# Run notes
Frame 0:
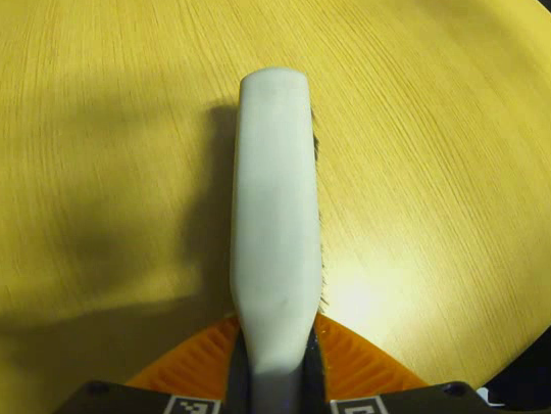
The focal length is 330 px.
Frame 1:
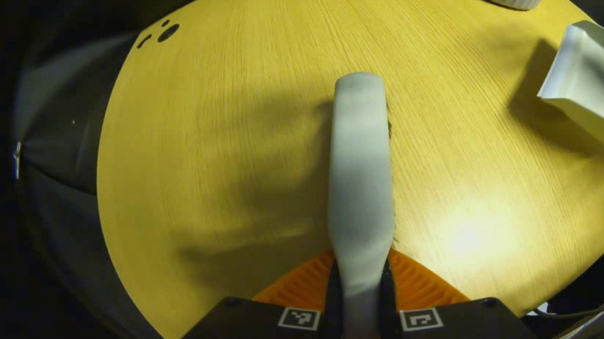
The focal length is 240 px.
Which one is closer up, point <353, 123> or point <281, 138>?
Point <353, 123>, I think.
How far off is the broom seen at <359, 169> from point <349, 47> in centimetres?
That's roughly 17.6 cm.
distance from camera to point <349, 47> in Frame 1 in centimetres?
21.6 cm.
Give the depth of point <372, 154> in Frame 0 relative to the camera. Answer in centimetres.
Roughly 20.0 cm from the viewpoint.
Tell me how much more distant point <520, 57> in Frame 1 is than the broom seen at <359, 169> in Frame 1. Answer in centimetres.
My estimate is 2.7 cm.
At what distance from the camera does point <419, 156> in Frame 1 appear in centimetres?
Around 17.0 cm.
